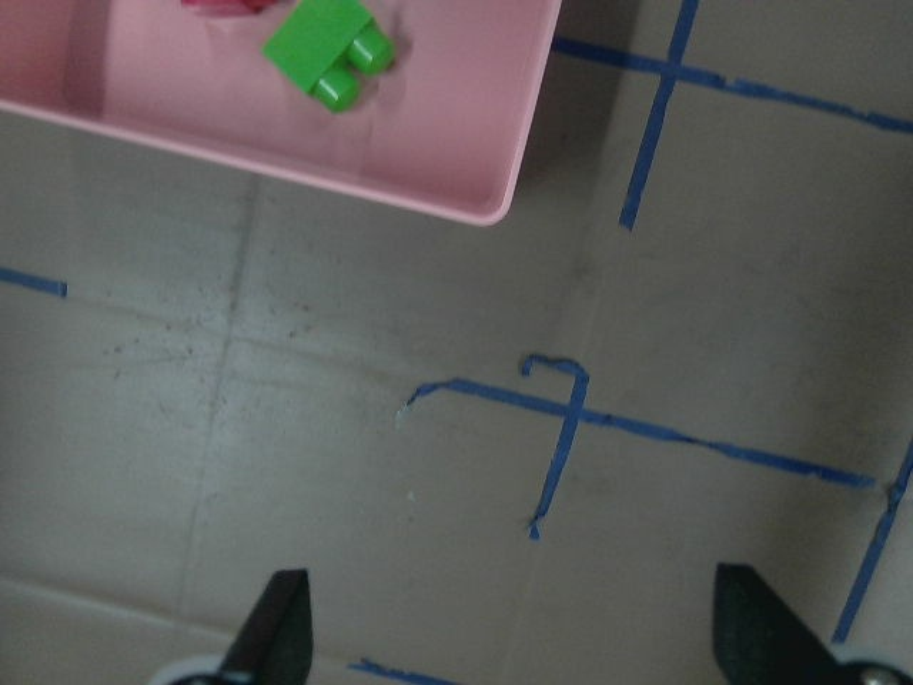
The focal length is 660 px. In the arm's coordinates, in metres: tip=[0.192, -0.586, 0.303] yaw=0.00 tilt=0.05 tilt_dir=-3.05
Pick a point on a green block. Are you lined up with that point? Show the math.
Green block: at (321, 43)
Spot straight below the gripper: (498, 373)
Offset right in the picture ≈ -0.103 m
Offset up in the picture ≈ 0.211 m
Picture right, in the arm's axes = (cos(yaw), sin(yaw)) = (cos(0.00), sin(0.00)) = (1.000, 0.000)
Picture up, in the arm's axes = (-sin(yaw), cos(yaw)) = (0.000, 1.000)
Move = offset right * picture right + offset up * picture up = -0.103 * (1.000, 0.000) + 0.211 * (0.000, 1.000) = (-0.103, 0.211) m
New position = tip + move = (0.192, -0.586) + (-0.103, 0.211) = (0.089, -0.375) m
Length of the move = sqrt((-0.103)^2 + 0.211^2) = 0.235 m
Lined up (within 0.02 m)? 0.235 >= 0.02, so no
